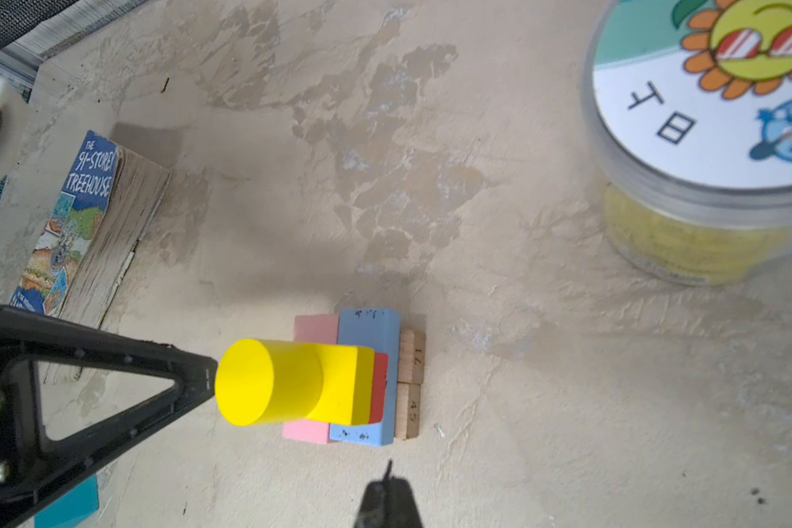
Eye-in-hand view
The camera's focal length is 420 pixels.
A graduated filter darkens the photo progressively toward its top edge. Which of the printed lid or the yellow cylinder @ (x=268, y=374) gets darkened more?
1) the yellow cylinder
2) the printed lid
2
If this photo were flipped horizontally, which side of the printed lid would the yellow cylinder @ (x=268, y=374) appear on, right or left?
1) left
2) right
2
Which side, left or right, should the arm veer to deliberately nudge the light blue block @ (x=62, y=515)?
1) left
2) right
1
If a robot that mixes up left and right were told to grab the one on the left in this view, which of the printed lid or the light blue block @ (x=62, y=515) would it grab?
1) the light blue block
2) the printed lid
2
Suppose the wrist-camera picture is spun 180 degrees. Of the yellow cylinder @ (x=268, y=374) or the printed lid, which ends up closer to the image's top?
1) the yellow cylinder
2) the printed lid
1
